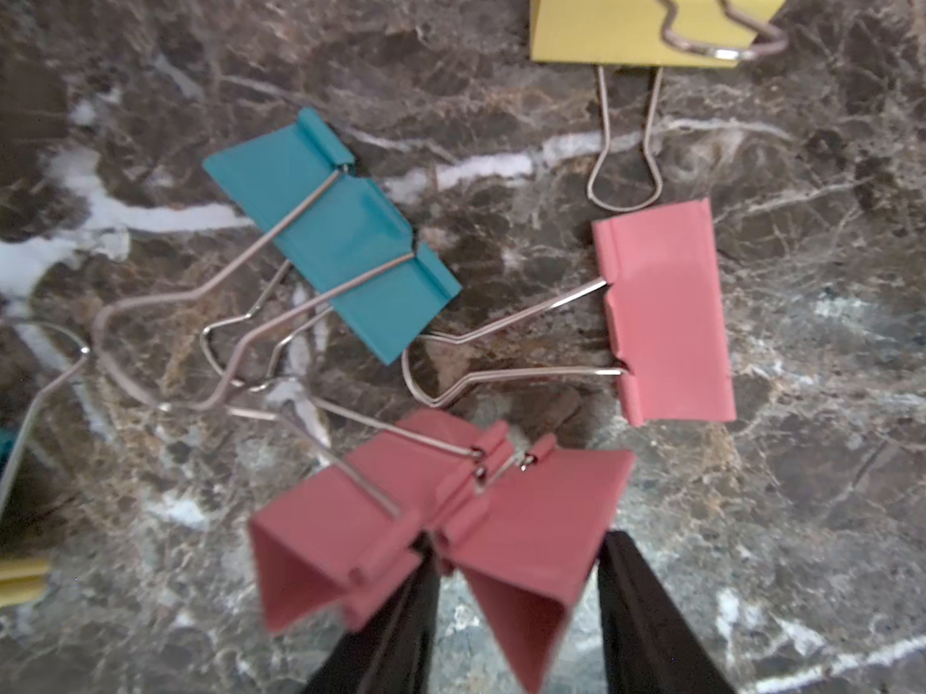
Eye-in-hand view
If the fingertips moved straight toward the pink binder clip located at (658, 244) and could travel 0.035 metres, would they fall short of it? (Y/N) Y
In the camera image, which side of the teal clip located at (353, 230) is the hand on: right or left? Right
Say left or right: where is the yellow clip located at (13, 580) relative to the gripper in the picture? Left
with the yellow clip located at (13, 580) as reference, is the pink binder clip located at (658, 244) up or down in the image Up
If the teal clip located at (353, 230) were slid to the yellow clip located at (13, 580), which way would it move in the image, down or up? Down
